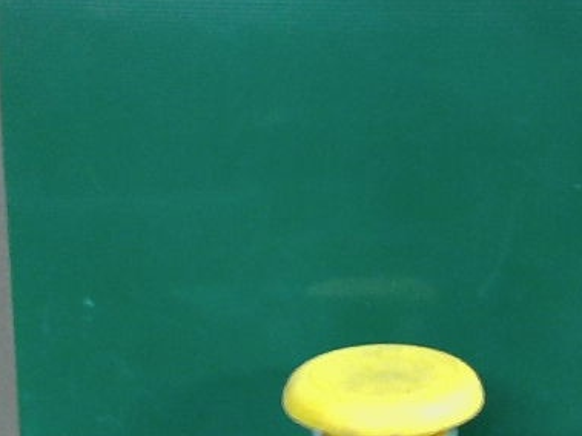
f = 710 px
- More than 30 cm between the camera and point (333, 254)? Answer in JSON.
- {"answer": false}
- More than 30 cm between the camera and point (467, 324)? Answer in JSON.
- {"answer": false}
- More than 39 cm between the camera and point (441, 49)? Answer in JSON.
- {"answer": false}
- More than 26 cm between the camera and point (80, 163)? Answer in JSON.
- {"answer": false}
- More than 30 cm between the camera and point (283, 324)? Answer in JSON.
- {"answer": false}
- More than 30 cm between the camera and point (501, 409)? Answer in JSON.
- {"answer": false}
